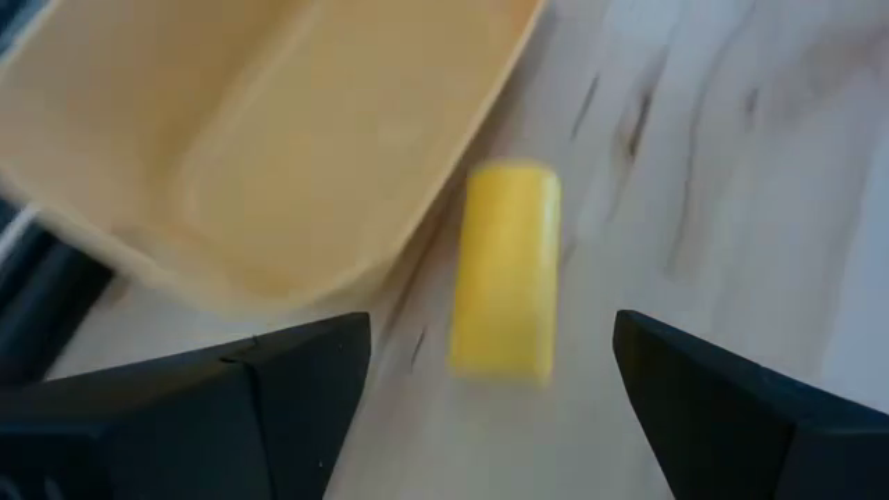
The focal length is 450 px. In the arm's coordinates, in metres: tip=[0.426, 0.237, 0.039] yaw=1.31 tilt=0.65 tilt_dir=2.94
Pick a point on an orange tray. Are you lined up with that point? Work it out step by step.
Orange tray: at (266, 154)
Going straight down, the gripper lands at: (489, 336)
Error right in the picture ≈ -0.078 m
Error up in the picture ≈ 0.067 m
Picture right, in the arm's axes = (cos(yaw), sin(yaw)) = (cos(1.31), sin(1.31)) = (0.258, 0.966)
Picture up, in the arm's axes = (-sin(yaw), cos(yaw)) = (-0.966, 0.258)
Move = error right * picture right + error up * picture up = -0.078 * (0.258, 0.966) + 0.067 * (-0.966, 0.258) = (-0.085, -0.058) m
Target = tip + move = (0.426, 0.237) + (-0.085, -0.058) = (0.341, 0.179) m
Length of the move = sqrt((-0.085)^2 + (-0.058)^2) = 0.103 m
Lined up (within 0.02 m)? 0.103 >= 0.02, so no
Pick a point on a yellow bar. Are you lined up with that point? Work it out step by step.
Yellow bar: at (507, 268)
Going straight down, the gripper lands at: (489, 336)
Error right in the picture ≈ 0.005 m
Error up in the picture ≈ 0.018 m
Picture right, in the arm's axes = (cos(yaw), sin(yaw)) = (cos(1.31), sin(1.31)) = (0.258, 0.966)
Picture up, in the arm's axes = (-sin(yaw), cos(yaw)) = (-0.966, 0.258)
Move = error right * picture right + error up * picture up = 0.005 * (0.258, 0.966) + 0.018 * (-0.966, 0.258) = (-0.016, 0.009) m
Target = tip + move = (0.426, 0.237) + (-0.016, 0.009) = (0.410, 0.246) m
Length of the move = sqrt((-0.016)^2 + 0.009^2) = 0.018 m
Lined up (within 0.02 m)? 0.018 < 0.02, so yes
